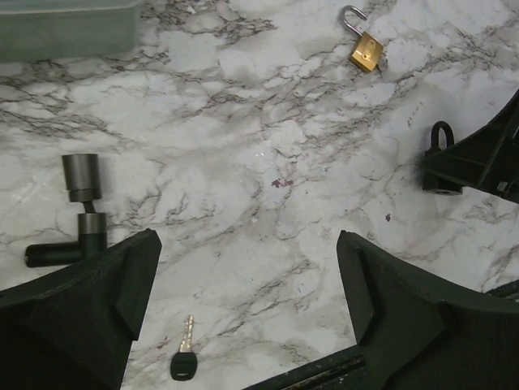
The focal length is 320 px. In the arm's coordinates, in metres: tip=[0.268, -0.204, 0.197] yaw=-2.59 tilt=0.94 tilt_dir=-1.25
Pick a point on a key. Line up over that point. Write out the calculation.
Key: pixel (184, 361)
Spot straight below the gripper: (201, 222)
Offset right in the image ≈ -0.016 m
Offset up in the image ≈ -0.140 m
Image right, in the arm's axes = (cos(yaw), sin(yaw)) = (cos(-2.59), sin(-2.59)) = (-0.852, -0.524)
Image up, in the arm's axes = (-sin(yaw), cos(yaw)) = (0.524, -0.852)
Move = offset right × image right + offset up × image up = -0.016 × (-0.852, -0.524) + (-0.140) × (0.524, -0.852) = (-0.060, 0.128) m
Target = tip + move = (0.268, -0.204) + (-0.060, 0.128) = (0.208, -0.076) m
Distance to move = √((-0.060)² + 0.128²) = 0.141 m
Lined up before moving (within 0.02 m)? 0.141 ≥ 0.02, so no
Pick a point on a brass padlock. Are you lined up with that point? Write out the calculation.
Brass padlock: pixel (366, 54)
Spot straight below the gripper: (201, 222)
Offset right in the image ≈ 0.188 m
Offset up in the image ≈ 0.192 m
Image right, in the arm's axes = (cos(yaw), sin(yaw)) = (cos(-2.59), sin(-2.59)) = (-0.852, -0.524)
Image up, in the arm's axes = (-sin(yaw), cos(yaw)) = (0.524, -0.852)
Move = offset right × image right + offset up × image up = 0.188 × (-0.852, -0.524) + 0.192 × (0.524, -0.852) = (-0.060, -0.262) m
Target = tip + move = (0.268, -0.204) + (-0.060, -0.262) = (0.208, -0.466) m
Distance to move = √((-0.060)² + (-0.262)²) = 0.269 m
Lined up (within 0.02 m)? 0.269 ≥ 0.02, so no
